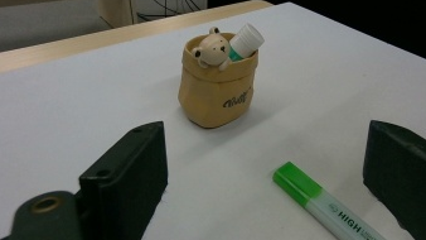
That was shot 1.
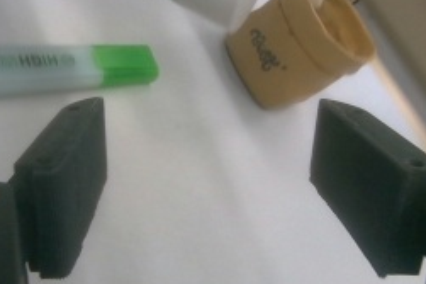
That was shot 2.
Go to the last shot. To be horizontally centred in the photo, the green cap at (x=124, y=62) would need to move right.
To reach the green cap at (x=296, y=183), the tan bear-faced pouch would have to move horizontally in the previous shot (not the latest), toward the right.
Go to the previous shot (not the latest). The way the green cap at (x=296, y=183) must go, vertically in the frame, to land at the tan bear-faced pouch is up.
